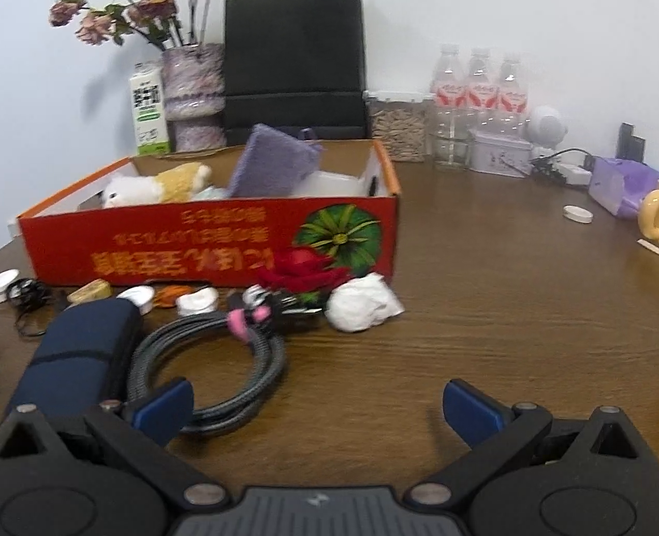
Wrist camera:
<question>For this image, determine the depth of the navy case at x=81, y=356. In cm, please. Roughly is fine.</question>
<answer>17 centimeters</answer>
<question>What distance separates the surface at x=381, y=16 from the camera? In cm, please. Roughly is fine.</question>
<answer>63 centimeters</answer>
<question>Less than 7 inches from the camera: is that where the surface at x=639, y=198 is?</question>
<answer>no</answer>
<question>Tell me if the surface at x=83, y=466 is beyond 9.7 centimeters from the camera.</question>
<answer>no</answer>
